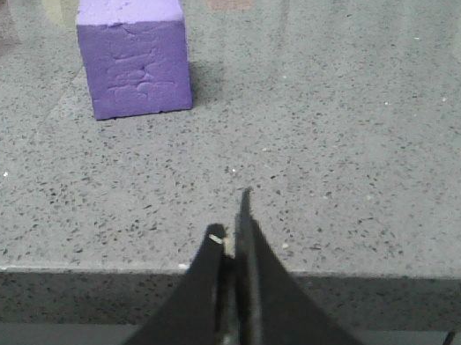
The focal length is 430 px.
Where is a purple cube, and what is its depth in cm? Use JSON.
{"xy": [131, 32], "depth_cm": 23.6}
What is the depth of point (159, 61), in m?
0.249
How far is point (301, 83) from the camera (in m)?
0.297
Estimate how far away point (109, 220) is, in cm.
19.5
